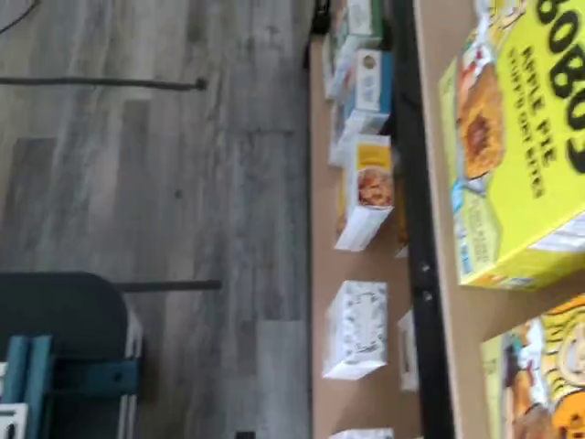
distance from camera to pixel (x=327, y=346) (inches): 36.6
depth of pixel (x=534, y=370) (inches): 10.4
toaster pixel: Not found
orange box in frame: YES
